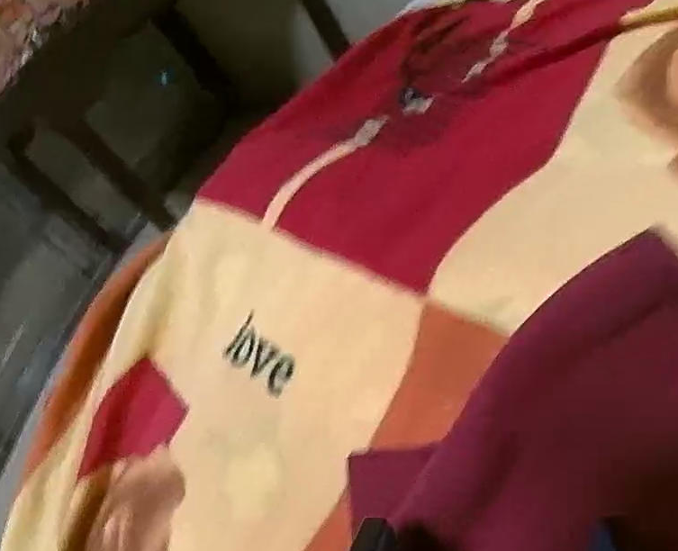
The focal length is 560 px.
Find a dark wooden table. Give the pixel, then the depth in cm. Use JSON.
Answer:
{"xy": [109, 24], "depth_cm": 127.3}

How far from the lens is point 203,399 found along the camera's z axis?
26.1 centimetres

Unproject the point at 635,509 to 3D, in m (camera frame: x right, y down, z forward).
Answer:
(0.067, 0.053, 0.105)

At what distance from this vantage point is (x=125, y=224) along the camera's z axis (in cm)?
214.1

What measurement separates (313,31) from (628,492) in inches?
72.10

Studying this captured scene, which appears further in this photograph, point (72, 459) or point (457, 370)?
point (72, 459)

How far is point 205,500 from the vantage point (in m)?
0.223

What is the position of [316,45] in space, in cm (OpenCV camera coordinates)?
(-11.3, -77.8, 177.5)

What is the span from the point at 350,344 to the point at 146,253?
0.773ft

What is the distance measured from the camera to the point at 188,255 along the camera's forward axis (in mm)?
354

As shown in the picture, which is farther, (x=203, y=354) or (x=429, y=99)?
(x=429, y=99)

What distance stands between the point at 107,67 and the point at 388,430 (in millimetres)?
1426

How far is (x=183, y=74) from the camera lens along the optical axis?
2.189 m

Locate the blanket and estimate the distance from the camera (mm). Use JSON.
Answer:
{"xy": [481, 203], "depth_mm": 225}

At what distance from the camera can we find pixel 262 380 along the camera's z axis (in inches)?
9.72

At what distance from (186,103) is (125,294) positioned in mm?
2076

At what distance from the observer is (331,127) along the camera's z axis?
0.356 metres

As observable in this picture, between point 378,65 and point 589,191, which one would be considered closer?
point 589,191

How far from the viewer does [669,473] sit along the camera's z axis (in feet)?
0.344
